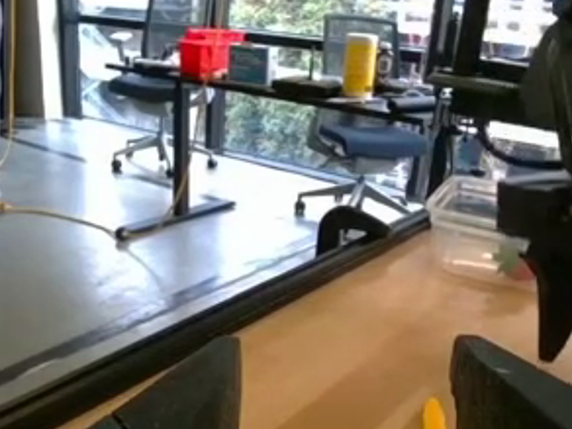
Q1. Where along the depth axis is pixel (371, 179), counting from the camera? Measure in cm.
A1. 359.7cm, roughly.

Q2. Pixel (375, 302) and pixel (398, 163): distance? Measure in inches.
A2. They're about 101.3in apart.

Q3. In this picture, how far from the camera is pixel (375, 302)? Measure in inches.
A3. 22.6in from the camera.

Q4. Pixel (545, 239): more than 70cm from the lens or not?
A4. no

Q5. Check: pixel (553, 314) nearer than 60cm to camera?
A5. yes

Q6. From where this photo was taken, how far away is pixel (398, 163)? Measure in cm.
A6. 308.7cm, roughly.

